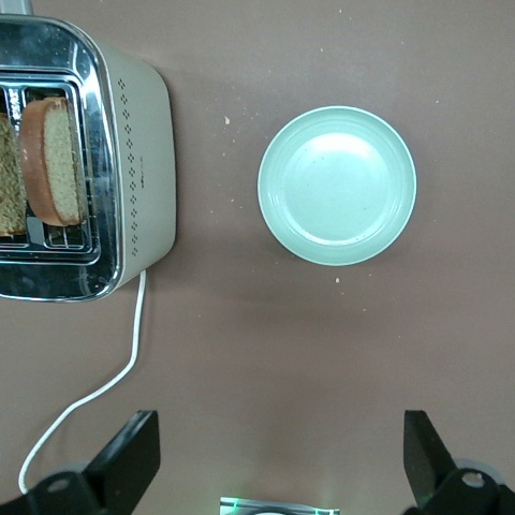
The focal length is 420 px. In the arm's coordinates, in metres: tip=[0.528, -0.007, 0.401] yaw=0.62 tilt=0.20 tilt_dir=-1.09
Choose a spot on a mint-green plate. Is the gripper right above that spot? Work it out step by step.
Mint-green plate: at (338, 171)
Where the gripper would land: (309, 224)
Error right in the picture ~ 0.039 m
Error up in the picture ~ 0.068 m
Picture right, in the arm's axes = (cos(yaw), sin(yaw)) = (cos(0.62), sin(0.62)) = (0.814, 0.581)
Picture up, in the arm's axes = (-sin(yaw), cos(yaw)) = (-0.581, 0.814)
Move = error right * picture right + error up * picture up = 0.039 * (0.814, 0.581) + 0.068 * (-0.581, 0.814) = (-0.008, 0.078) m
New position = tip + move = (0.528, -0.007) + (-0.008, 0.078) = (0.520, 0.071) m
Distance to move = sqrt((-0.008)**2 + 0.078**2) = 0.078 m
Lined up (within 0.02 m)? 0.078 >= 0.02, so no
